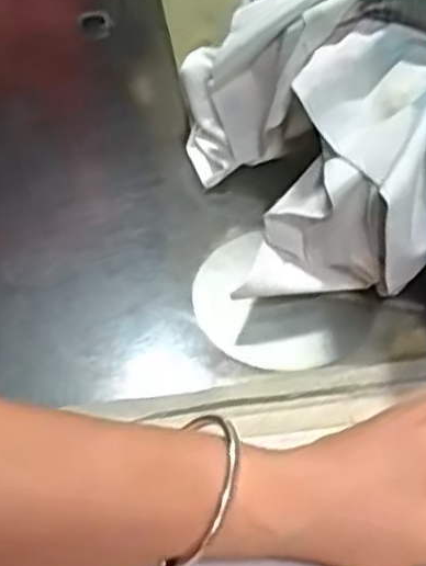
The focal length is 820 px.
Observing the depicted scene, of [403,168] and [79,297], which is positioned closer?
[403,168]

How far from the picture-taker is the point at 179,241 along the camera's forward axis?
44.7 centimetres

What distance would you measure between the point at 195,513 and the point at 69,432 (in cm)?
5.6

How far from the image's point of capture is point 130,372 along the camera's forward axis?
1.285 ft

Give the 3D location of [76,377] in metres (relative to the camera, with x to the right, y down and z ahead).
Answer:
(-0.063, 0.044, 0.384)

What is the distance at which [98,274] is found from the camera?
1.365ft

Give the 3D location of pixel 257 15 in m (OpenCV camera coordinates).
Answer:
(0.023, -0.139, 0.432)

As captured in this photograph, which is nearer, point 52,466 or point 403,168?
point 52,466

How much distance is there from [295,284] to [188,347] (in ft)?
0.207

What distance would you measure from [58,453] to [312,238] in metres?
0.180

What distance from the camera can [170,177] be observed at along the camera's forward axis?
48.2cm

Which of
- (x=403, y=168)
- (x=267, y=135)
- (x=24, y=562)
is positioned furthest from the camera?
(x=267, y=135)

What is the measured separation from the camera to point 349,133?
1.277 ft

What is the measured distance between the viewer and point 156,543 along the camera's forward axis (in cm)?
29.2

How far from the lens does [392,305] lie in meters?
0.420

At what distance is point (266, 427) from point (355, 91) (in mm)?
166

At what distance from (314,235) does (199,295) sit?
0.066 m

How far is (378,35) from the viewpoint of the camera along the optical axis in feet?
1.272

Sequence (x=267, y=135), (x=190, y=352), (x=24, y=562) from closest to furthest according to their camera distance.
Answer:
(x=24, y=562)
(x=190, y=352)
(x=267, y=135)

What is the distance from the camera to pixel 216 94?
462mm

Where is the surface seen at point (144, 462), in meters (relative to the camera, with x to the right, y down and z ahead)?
(-0.025, 0.065, 0.297)

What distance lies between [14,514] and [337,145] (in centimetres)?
21.9

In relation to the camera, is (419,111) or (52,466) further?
(419,111)
